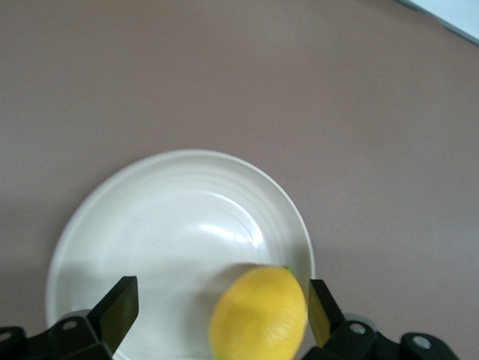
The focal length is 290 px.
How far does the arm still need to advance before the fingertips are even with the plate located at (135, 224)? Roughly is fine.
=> approximately 2 inches
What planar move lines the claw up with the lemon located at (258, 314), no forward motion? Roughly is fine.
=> 1 inch right, then 1 inch down
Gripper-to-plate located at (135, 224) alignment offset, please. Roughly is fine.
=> 3 inches left, then 1 inch up
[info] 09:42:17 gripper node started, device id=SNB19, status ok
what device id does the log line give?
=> it's SNB19
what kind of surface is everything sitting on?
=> it's a plain, smooth brownish-grey surface, like a tabletop.
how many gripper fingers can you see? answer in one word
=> two
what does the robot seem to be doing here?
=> it seems to be picking up a lemon from a plate or putting it down there.
